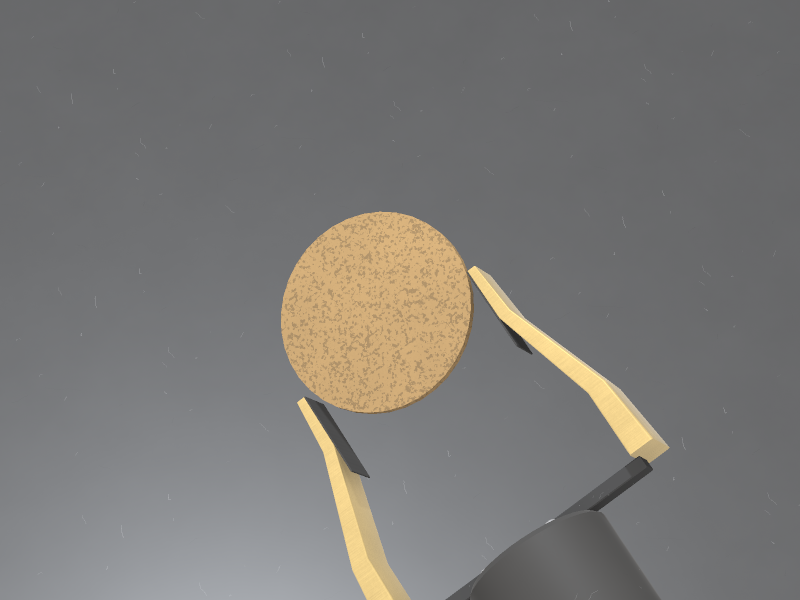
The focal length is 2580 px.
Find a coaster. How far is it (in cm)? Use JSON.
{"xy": [377, 312], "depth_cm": 114.2}
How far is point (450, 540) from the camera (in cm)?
195.4
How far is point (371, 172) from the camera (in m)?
2.16
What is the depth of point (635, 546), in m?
1.95
